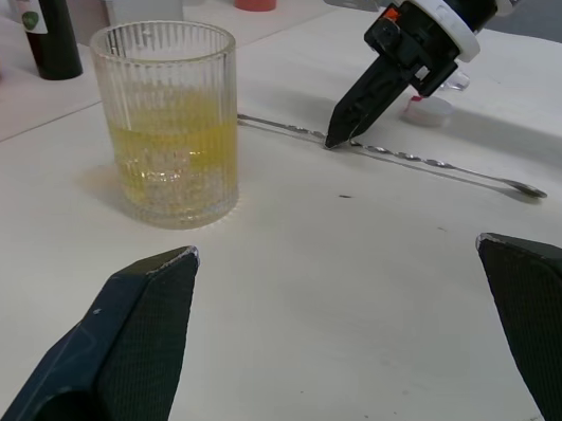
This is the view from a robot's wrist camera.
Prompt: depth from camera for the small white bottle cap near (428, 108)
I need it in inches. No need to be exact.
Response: The camera is 14 in from the small white bottle cap near (428, 108).

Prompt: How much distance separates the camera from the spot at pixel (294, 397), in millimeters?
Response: 158 mm, roughly.

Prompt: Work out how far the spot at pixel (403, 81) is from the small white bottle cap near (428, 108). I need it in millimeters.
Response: About 84 mm.

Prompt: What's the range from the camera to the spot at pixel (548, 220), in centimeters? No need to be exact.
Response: Roughly 25 cm.

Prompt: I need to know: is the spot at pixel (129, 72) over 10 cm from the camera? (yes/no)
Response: Yes

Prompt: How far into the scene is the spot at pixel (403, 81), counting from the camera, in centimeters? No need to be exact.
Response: Around 28 cm.

